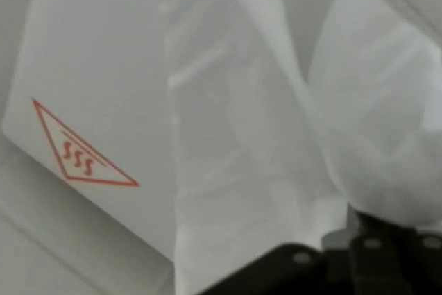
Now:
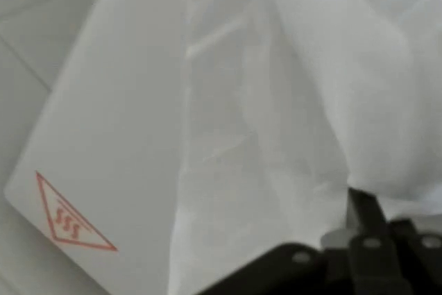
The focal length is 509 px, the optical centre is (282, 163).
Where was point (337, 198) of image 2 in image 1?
moved
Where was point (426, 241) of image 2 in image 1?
on the gripper
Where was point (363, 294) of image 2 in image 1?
on the gripper
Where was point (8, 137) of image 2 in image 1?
out of view
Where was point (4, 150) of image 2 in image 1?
out of view
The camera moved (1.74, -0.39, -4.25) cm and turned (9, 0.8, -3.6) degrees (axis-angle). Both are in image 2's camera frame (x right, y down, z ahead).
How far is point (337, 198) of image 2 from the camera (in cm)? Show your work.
Match in image 1: it moved, so can't triangulate
Depth ≈ 16.5 cm
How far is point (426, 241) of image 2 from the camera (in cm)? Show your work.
Match in image 1: it moves with the camera, so can't triangulate
Depth ≈ 12.8 cm
